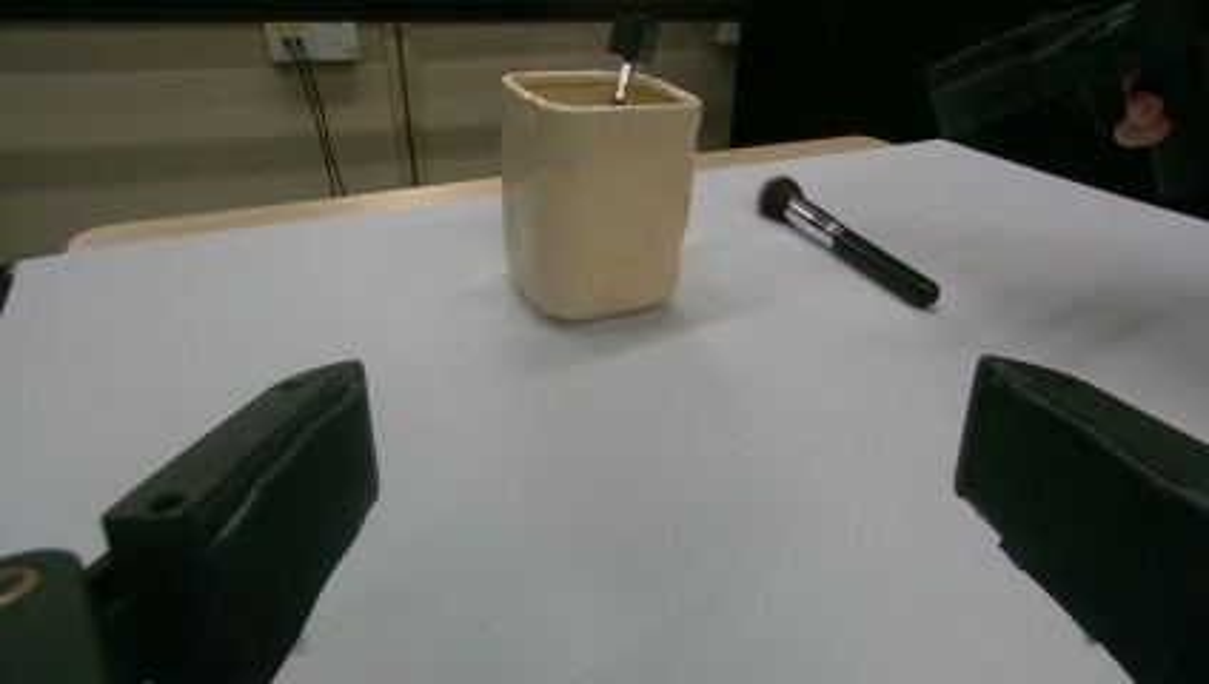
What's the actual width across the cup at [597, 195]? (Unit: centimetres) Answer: The cup at [597, 195]: about 9.3cm.
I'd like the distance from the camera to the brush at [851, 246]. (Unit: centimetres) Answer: Around 39.5cm.
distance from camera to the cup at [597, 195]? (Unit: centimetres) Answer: That's 27.8cm.
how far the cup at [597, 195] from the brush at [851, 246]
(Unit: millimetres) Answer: Roughly 199mm in a straight line.
